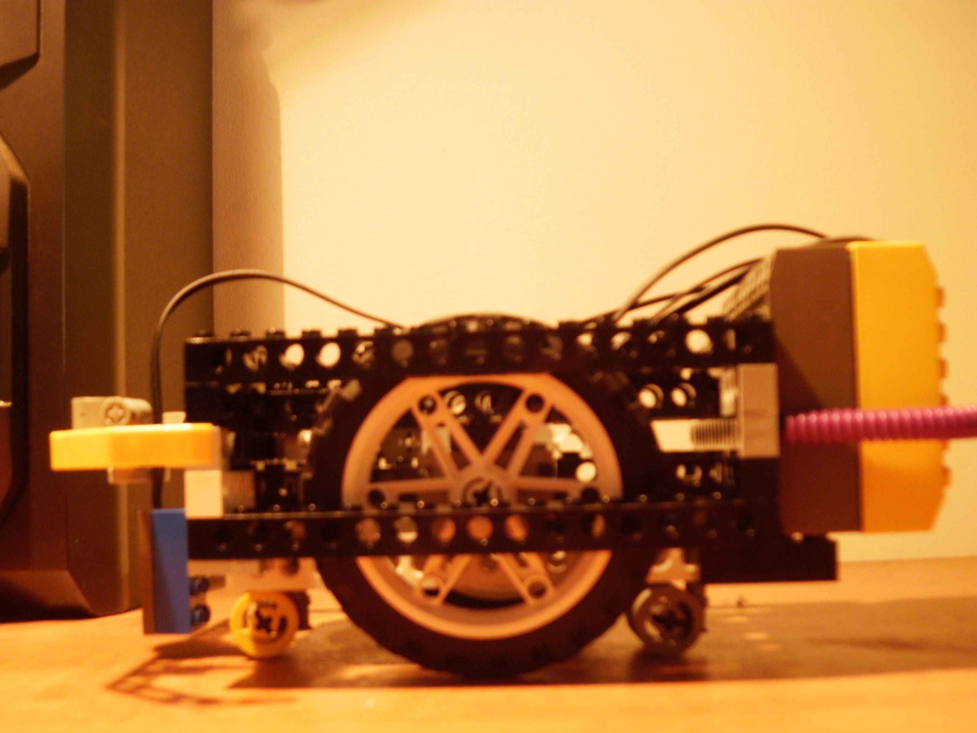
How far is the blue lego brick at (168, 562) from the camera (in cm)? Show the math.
Endpoints: (169, 509), (173, 633)
Physical size ≈ 3.2 cm
Apparent size = √((173 − 169)² + (633 − 509)²) = 124 px
Focal length ≈ 1170 px
Distance = focal length × physical size / apparent size = 1170 × 3.2 / 124 = 30.2 cm
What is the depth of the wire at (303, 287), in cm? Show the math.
Endpoints: (152, 507), (394, 322)
Physical size ≈ 7.7 cm
Apparent size = √((394 − 152)² + (507 − 322)²) = 305 px
Distance = focal length × physical size / apparent size = 1170 × 7.7 / 305 = 29.5 cm
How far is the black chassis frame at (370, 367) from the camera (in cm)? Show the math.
Endpoints: (188, 546), (834, 546)
Physical size ≈ 16.1 cm
Apparent size = 834 − 188 = 646 px
Distance = focal length × physical size / apparent size = 1170 × 16.1 / 646 = 29.2 cm
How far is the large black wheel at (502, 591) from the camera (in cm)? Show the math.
Endpoints: (317, 562), (652, 562)
Physical size ≈ 7.6 cm
Apparent size = 652 − 317 = 335 px
Distance = focal length × physical size / apparent size = 1170 × 7.6 / 335 = 26.5 cm
